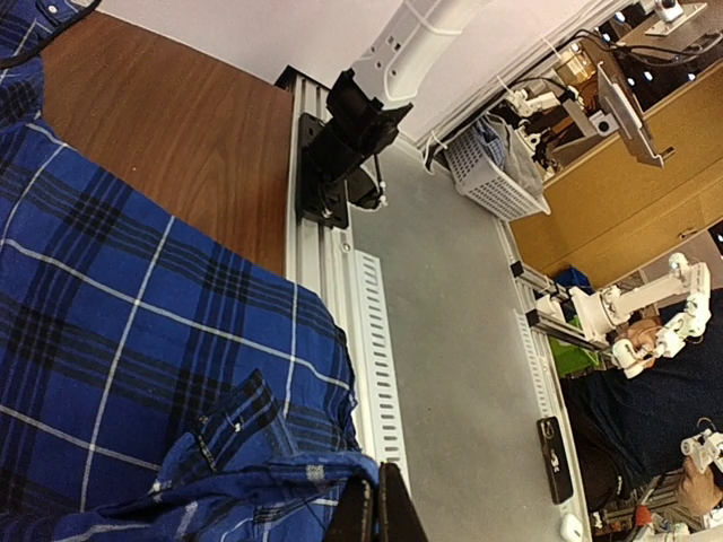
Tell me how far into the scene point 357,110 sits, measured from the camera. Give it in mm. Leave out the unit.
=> 373
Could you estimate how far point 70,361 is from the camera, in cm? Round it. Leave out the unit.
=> 19
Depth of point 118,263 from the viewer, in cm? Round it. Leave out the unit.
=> 24
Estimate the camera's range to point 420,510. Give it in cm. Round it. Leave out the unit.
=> 33
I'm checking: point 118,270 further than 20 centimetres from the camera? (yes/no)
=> yes
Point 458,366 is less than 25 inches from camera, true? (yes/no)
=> yes
